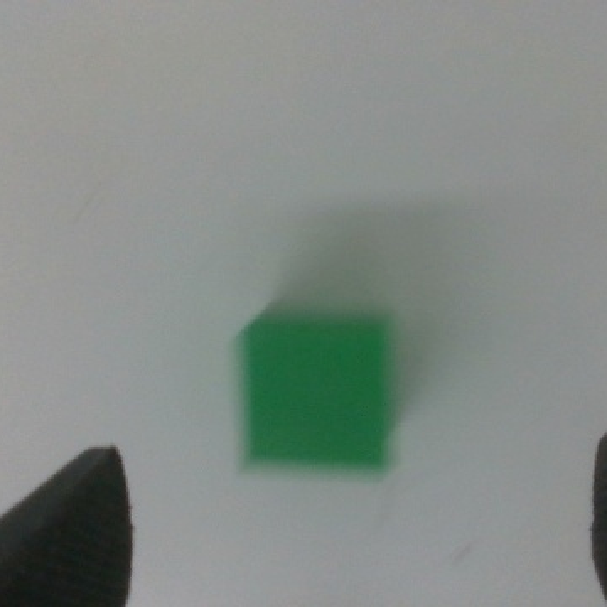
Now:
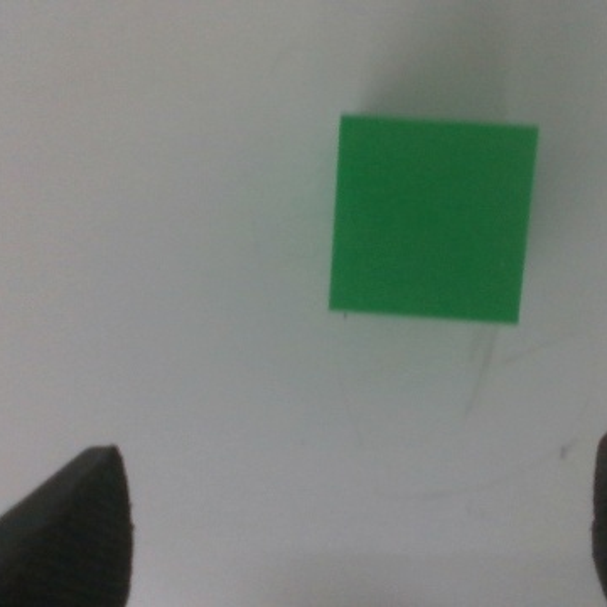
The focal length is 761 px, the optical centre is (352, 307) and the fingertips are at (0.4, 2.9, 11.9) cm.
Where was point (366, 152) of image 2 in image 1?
[269, 348]
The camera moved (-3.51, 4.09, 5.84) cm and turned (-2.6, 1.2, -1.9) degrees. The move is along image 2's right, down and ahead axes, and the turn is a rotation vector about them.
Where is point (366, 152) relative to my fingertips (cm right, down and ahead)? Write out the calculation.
In image 1: (269, 348)
Lens distortion: small
With the camera's turn undone = (269, 348) rotated by (2.6, -1.2, 1.9) degrees = (252, 310)
Parallax in y = 310 - 152 = 158 px
Pixels from centre = 310 - 307 = 3 px
Depth = (focal length × move down - pixels from centre × move ahead) / parallax = (761 × 4.09 - 3 × 5.84) / 158 = (3112.49 - 17.52) / 158 = 3094.97 / 158 = 19.6 cm
Right of the camera = (x - centre x) × depth / focal length = (366 - 352) × 19.6 / 761 = 0.4 cm
Down from the camera = (y - centre y) × depth / focal length = (152 - 307) × 19.6 / 761 = -4.0 cm
Offset = (right, down, depth) - fingertips = (0.4, -4.0, 19.6) - (0.4, 2.9, 11.9) = (0.0, -6.9, 7.7) cm
Between the fingers? no
